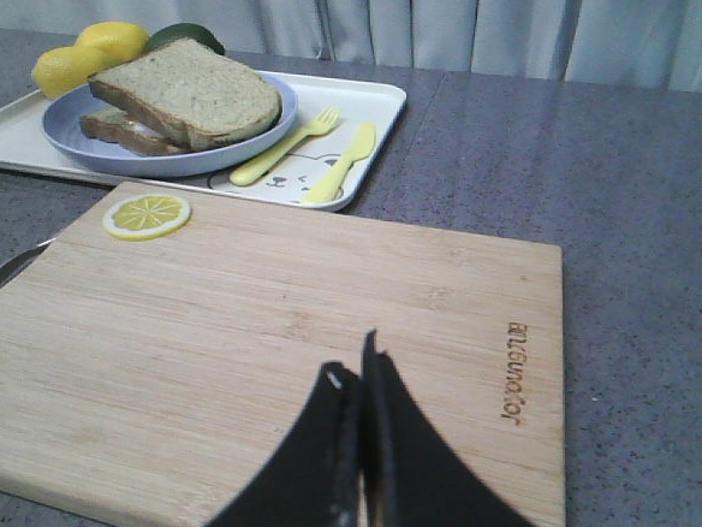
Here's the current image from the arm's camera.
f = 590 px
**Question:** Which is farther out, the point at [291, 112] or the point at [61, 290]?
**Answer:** The point at [291, 112]

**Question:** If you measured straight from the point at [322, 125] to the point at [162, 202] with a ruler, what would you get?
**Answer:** 7.6in

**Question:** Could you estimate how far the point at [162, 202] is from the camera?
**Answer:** 16.7in

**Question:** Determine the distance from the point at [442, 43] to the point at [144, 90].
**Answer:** 15.0in

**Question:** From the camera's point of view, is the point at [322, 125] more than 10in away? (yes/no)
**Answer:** Yes

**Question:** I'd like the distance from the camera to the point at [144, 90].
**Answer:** 18.8in

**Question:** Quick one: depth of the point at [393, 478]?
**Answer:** 3.0in

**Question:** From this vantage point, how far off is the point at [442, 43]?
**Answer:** 27.8in

